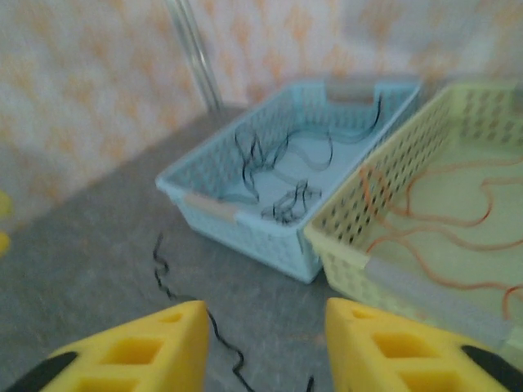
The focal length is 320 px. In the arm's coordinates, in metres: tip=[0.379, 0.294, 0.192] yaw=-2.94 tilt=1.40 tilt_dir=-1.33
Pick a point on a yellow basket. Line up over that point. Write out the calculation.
Yellow basket: at (471, 122)
Going straight down, the gripper lands: below the image
Gap right in the image ≈ 0.225 m
Gap up in the image ≈ 0.305 m
Image right, in the arm's axes = (cos(yaw), sin(yaw)) = (cos(-2.94), sin(-2.94)) = (-0.980, -0.200)
Image up, in the arm's axes = (-sin(yaw), cos(yaw)) = (0.200, -0.980)
Move = gap right · image right + gap up · image up = 0.225 · (-0.980, -0.200) + 0.305 · (0.200, -0.980) = (-0.160, -0.344) m
Goal = tip + move = (0.379, 0.294) + (-0.160, -0.344) = (0.219, -0.050) m
Distance to move = √((-0.160)² + (-0.344)²) = 0.379 m
Already lined up (within 0.02 m)? 0.379 ≥ 0.02, so no
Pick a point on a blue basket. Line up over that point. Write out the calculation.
Blue basket: at (347, 118)
Going straight down, the gripper lands: below the image
Gap right in the image ≈ 0.097 m
Gap up in the image ≈ 0.410 m
Image right, in the arm's axes = (cos(yaw), sin(yaw)) = (cos(-2.94), sin(-2.94)) = (-0.980, -0.200)
Image up, in the arm's axes = (-sin(yaw), cos(yaw)) = (0.200, -0.980)
Move = gap right · image right + gap up · image up = 0.097 · (-0.980, -0.200) + 0.410 · (0.200, -0.980) = (-0.013, -0.421) m
Goal = tip + move = (0.379, 0.294) + (-0.013, -0.421) = (0.366, -0.127) m
Distance to move = √((-0.013)² + (-0.421)²) = 0.421 m
Already lined up (within 0.02 m)? 0.421 ≥ 0.02, so no
